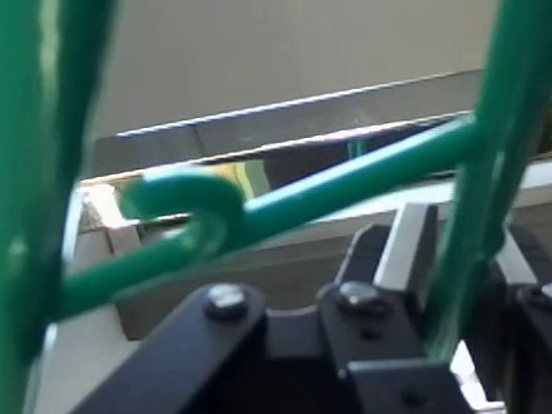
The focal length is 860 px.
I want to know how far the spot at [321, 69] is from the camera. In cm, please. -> 357cm.
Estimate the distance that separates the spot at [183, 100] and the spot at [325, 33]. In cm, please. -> 68cm.
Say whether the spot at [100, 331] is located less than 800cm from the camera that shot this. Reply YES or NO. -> YES.
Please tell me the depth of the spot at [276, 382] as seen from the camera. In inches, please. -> 5in.
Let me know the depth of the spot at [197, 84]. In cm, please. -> 365cm.
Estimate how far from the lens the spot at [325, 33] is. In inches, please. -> 138in.
